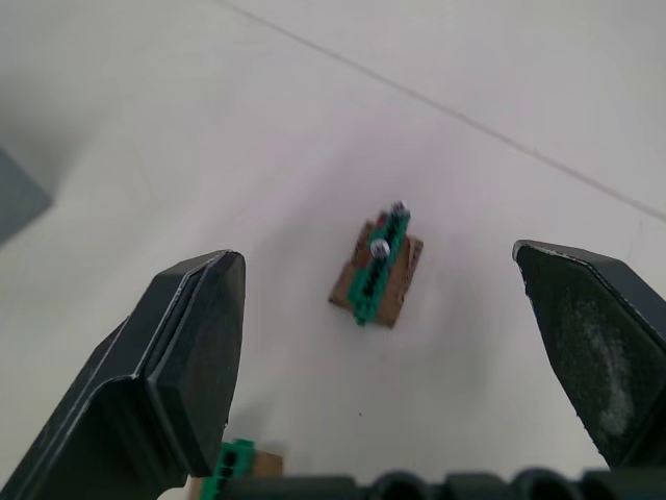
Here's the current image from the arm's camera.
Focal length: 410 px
### How far would I have to move to get from the small green terminal block located at (376, 267) to the point at (599, 297) in a straight line?
7.9 centimetres

### Please tell me the depth of the small green terminal block located at (376, 267) as seen from the camera.
14.2 centimetres

### How far is the point at (279, 449) from where the picture was taken?
12.2 centimetres

### Relative to the camera, is the point at (413, 257) farther off than the point at (608, 274)? (yes/no)
yes

### How far does the point at (175, 330) lie from the point of view of this shot?
6.4 centimetres

### Let me check the distance from the point at (413, 257) to the point at (175, 330).
10.2 centimetres

